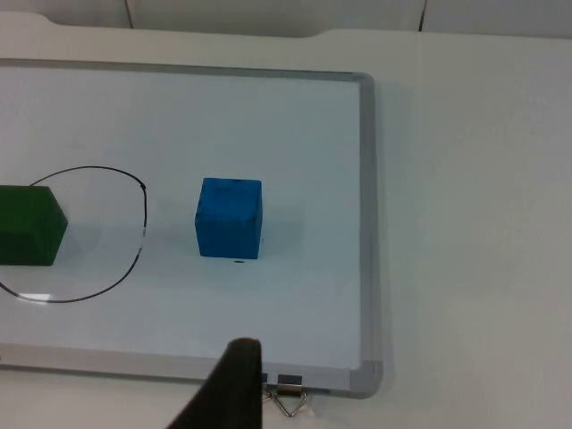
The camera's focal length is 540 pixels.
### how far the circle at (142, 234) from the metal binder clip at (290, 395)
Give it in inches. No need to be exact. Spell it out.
eight inches

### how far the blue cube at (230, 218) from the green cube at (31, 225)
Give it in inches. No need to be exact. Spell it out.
six inches

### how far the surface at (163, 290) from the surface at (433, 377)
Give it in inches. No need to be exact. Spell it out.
nine inches

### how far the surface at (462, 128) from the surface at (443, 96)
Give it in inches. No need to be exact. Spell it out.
two inches

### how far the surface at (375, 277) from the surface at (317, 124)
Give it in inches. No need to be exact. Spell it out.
eight inches

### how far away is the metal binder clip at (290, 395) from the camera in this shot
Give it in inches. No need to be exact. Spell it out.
fifteen inches

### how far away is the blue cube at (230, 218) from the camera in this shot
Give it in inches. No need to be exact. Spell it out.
seventeen inches

